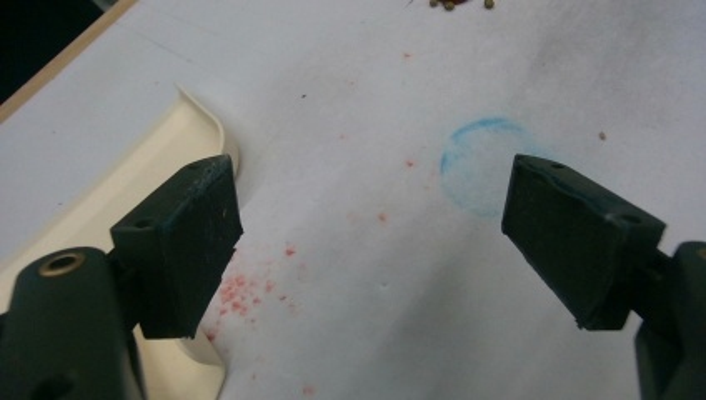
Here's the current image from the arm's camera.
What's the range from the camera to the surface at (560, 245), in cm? The camera is 8.3 cm from the surface at (560, 245).
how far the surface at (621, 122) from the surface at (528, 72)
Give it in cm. It comes to 4.6 cm.
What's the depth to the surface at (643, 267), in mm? Close to 68 mm.
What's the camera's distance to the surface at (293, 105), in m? Estimated at 0.212 m.
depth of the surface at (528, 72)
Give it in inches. Maybe 6.7 in.
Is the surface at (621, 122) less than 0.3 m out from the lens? yep
